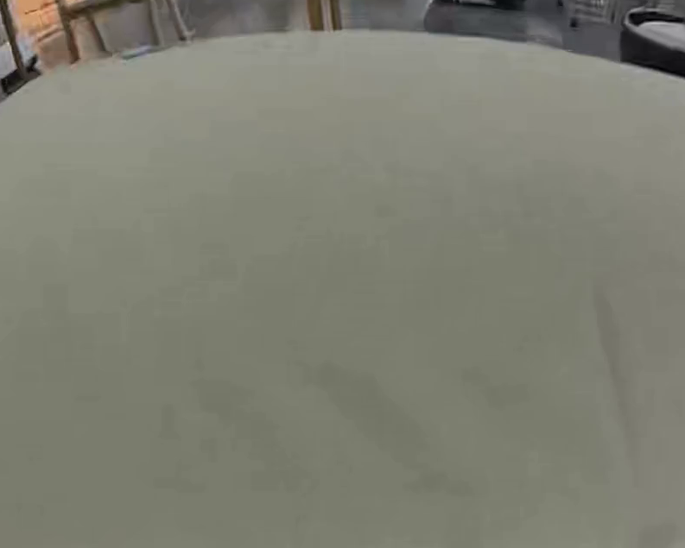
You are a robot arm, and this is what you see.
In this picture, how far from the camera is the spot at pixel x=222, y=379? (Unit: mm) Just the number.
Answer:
240
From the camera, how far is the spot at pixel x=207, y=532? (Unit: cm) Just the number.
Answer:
17.9
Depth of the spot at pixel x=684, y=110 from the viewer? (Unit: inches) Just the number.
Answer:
21.2
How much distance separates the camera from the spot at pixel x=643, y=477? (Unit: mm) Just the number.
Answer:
178
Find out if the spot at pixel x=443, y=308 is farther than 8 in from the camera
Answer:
yes
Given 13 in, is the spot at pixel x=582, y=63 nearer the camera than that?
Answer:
no
